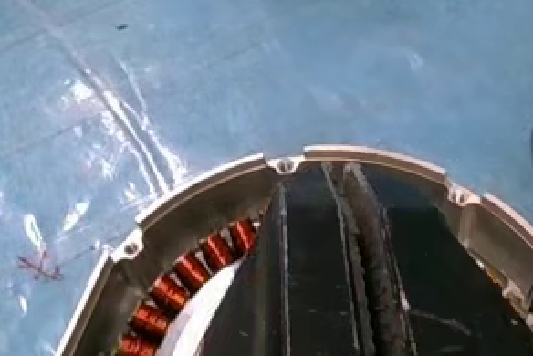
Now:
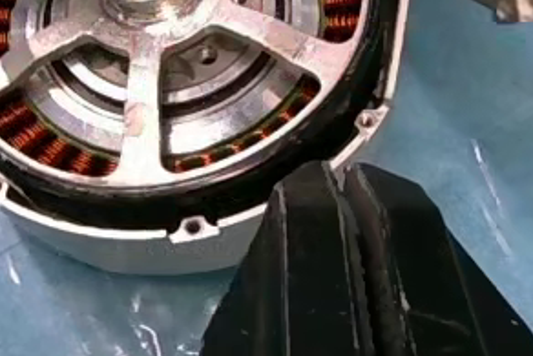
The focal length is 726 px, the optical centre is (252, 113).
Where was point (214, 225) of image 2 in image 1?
out of view
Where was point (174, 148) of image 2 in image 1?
out of view
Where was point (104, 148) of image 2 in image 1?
out of view
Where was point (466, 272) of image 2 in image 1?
on the gripper
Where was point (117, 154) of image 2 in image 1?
out of view
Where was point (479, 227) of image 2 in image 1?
out of view
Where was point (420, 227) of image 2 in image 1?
on the gripper
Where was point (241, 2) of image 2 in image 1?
out of view
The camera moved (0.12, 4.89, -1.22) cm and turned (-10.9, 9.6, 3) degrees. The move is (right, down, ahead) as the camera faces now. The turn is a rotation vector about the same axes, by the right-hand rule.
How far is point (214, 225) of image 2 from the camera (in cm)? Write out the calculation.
In image 1: out of view, so can't triangulate
Estimated depth ≈ 11.7 cm
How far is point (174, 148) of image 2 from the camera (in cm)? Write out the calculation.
In image 1: out of view, so can't triangulate
Estimated depth ≈ 12.3 cm
